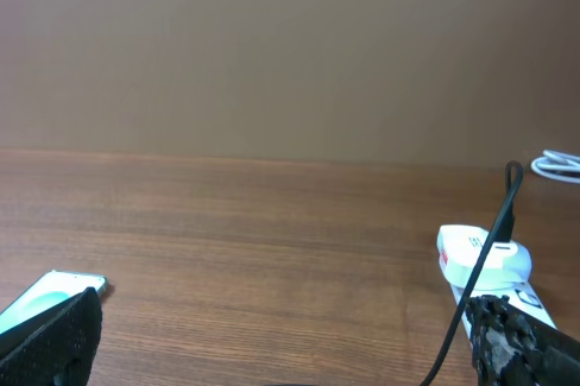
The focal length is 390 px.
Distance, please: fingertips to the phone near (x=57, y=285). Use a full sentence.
Distance from the claw tips to the phone near (x=57, y=285) is estimated at 35.1 centimeters.
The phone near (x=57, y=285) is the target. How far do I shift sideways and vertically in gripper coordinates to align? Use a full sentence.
Aligning the claw with the phone near (x=57, y=285) in the gripper's frame takes 21.8 centimeters to the left and 17.7 centimeters down.
